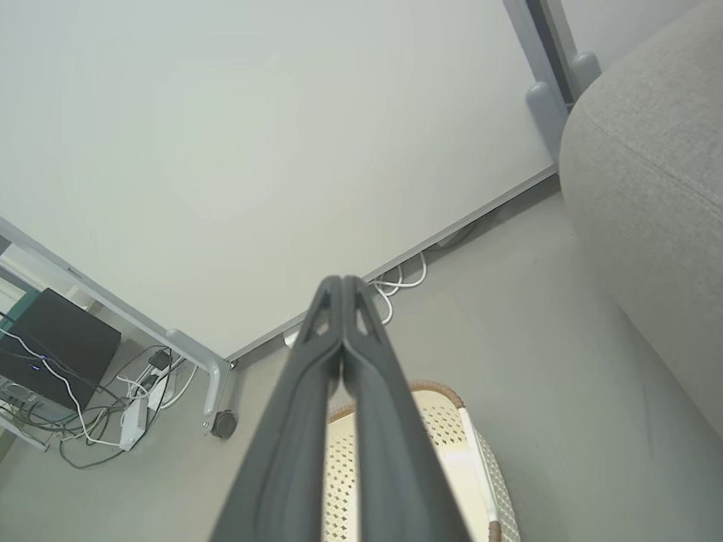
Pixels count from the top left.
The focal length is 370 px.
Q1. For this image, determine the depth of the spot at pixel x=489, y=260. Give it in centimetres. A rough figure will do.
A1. About 77 cm.

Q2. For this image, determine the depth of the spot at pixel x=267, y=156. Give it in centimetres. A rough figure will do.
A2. About 66 cm.

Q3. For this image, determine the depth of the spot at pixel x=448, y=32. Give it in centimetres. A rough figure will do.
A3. About 56 cm.

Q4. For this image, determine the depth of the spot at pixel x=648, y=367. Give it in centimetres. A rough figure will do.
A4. About 48 cm.

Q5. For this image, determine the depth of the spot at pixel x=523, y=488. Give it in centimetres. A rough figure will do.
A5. About 48 cm.

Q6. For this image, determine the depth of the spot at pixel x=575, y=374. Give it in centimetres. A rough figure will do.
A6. About 53 cm.

